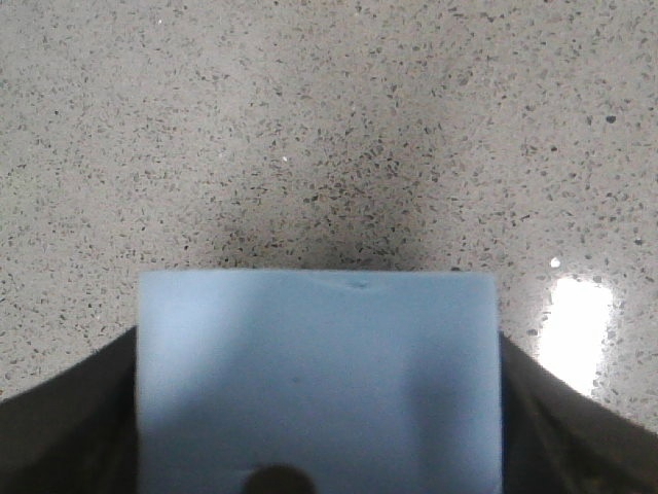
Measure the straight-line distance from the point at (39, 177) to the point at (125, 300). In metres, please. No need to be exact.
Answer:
0.08 metres
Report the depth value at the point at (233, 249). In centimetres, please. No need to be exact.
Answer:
22 centimetres
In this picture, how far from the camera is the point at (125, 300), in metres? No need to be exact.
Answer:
0.23 metres
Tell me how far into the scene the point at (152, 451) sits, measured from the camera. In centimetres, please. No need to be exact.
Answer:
8 centimetres
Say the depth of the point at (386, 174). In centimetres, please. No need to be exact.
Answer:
21 centimetres
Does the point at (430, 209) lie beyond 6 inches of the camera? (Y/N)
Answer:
Y
